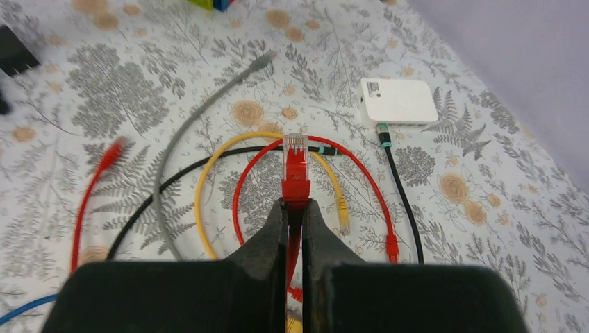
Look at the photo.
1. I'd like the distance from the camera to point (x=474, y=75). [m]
The camera is 0.489 m from point (x=474, y=75).
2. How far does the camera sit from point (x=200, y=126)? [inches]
I'd say 14.6 in.
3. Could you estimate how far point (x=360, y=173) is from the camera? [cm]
About 38.3 cm from the camera.
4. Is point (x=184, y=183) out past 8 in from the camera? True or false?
True.
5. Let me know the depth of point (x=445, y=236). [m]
It's roughly 0.367 m from the lens.
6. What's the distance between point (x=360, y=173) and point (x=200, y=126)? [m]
Around 0.208 m.
